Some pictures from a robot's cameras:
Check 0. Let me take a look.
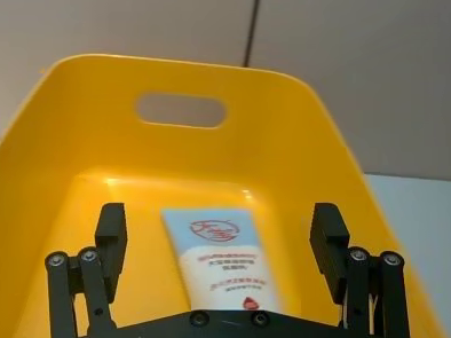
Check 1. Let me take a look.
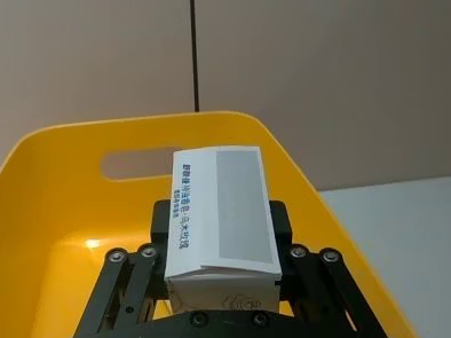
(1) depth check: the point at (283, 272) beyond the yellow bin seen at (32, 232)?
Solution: no
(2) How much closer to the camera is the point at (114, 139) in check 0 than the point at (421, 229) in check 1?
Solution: 6.2 centimeters
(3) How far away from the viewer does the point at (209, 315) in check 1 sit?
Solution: about 12.3 centimeters
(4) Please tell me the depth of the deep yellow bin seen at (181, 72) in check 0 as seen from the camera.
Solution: about 35.9 centimeters
